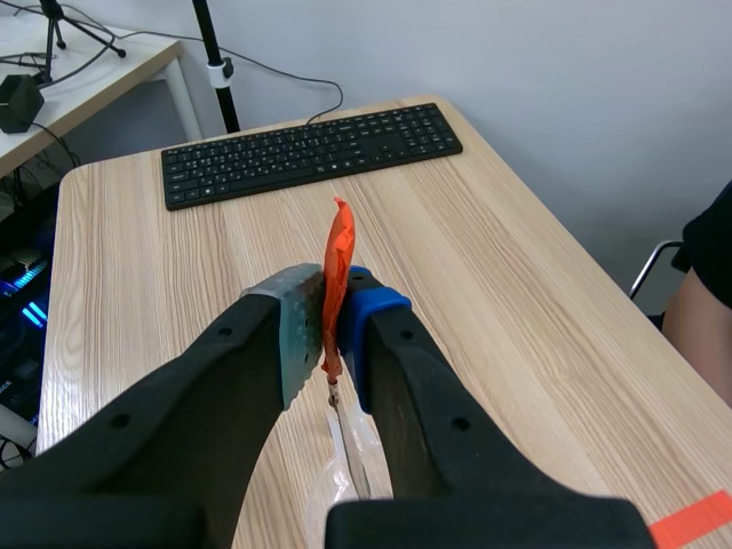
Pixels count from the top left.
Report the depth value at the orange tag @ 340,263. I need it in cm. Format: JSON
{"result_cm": 11.1}

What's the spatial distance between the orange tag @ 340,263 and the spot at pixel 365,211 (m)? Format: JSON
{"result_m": 0.479}

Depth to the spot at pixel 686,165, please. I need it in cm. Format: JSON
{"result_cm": 70.4}

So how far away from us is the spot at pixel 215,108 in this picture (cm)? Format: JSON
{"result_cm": 97.9}

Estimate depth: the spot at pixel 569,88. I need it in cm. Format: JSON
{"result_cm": 68.0}

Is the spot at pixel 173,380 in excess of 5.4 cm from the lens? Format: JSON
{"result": true}

